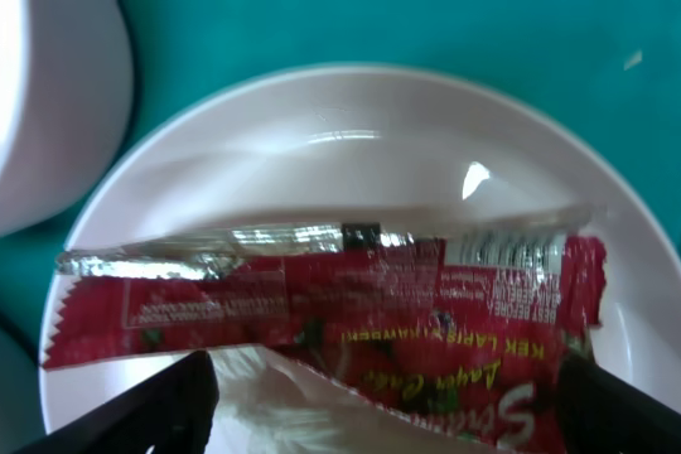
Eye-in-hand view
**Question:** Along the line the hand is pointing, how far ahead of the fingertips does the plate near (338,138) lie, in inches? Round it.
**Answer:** 2 in.

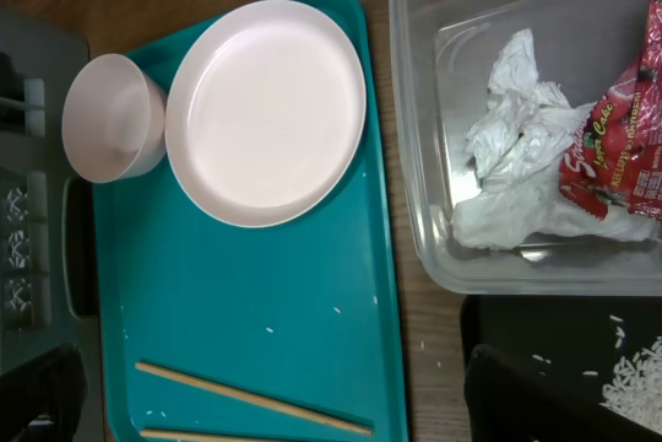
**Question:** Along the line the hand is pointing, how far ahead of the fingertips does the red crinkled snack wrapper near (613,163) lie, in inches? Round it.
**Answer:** 5 in.

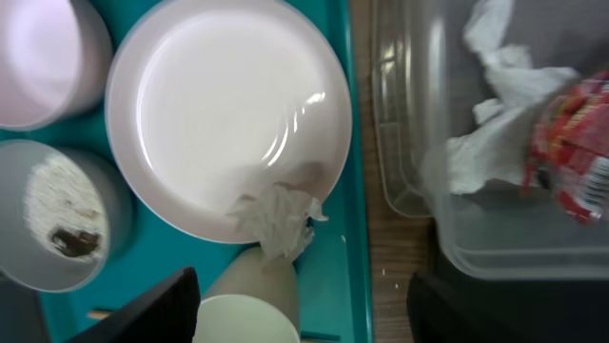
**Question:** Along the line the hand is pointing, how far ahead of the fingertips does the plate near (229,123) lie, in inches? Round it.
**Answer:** 7 in.

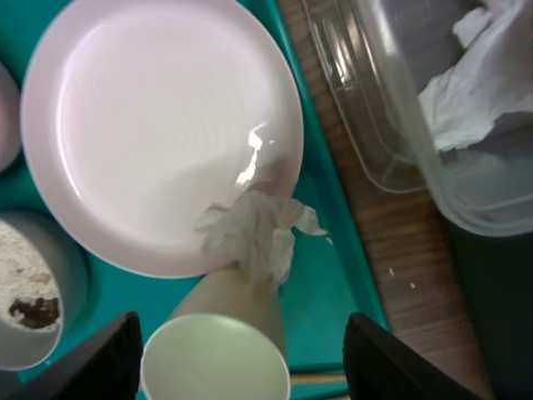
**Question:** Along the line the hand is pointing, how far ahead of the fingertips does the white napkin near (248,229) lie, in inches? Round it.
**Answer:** 5 in.

